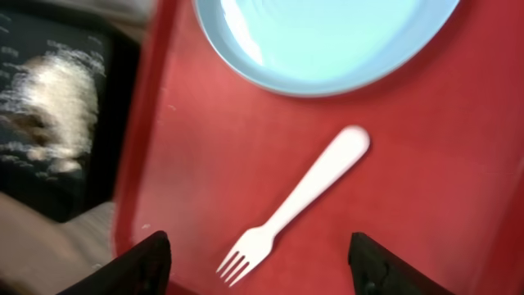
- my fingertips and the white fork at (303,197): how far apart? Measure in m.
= 0.112
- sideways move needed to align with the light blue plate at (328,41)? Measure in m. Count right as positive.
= 0.050
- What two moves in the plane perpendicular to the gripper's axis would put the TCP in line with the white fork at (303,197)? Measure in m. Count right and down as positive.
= [0.033, 0.048]
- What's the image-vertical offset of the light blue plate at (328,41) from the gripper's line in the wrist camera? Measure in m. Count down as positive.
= -0.061
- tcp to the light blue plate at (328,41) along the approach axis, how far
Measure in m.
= 0.139
